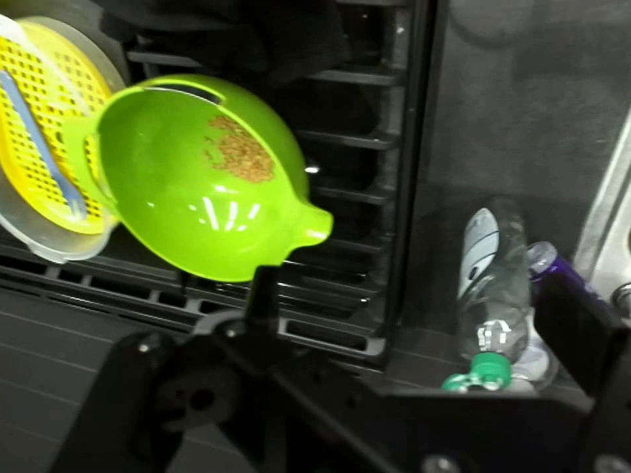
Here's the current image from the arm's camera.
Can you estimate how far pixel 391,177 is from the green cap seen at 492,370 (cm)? About 19.1 centimetres
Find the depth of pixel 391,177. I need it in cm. About 45.0 centimetres
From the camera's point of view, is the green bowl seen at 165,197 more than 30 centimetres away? Yes
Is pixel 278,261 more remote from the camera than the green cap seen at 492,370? Yes
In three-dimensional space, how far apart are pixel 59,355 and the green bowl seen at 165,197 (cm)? About 34.8 centimetres
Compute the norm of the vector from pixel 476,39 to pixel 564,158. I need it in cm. About 15.3 centimetres
